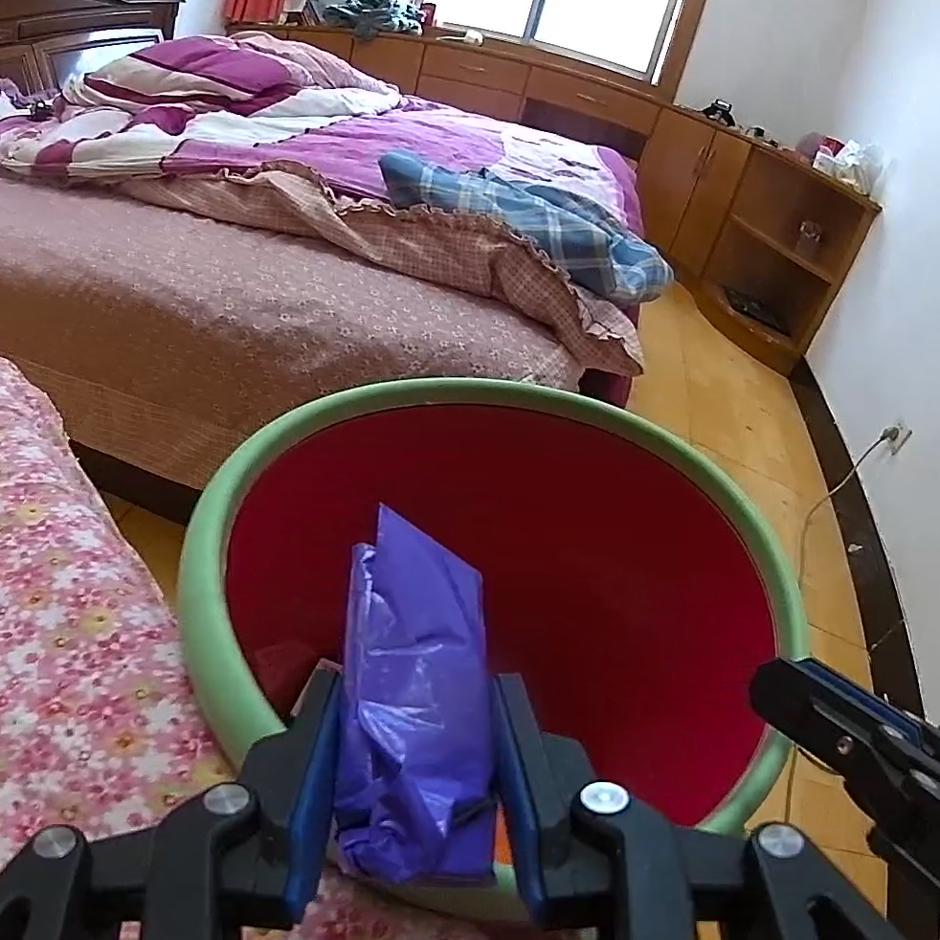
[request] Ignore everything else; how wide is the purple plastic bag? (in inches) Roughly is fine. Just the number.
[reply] 1
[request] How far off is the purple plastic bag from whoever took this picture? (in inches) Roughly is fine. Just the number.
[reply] 4
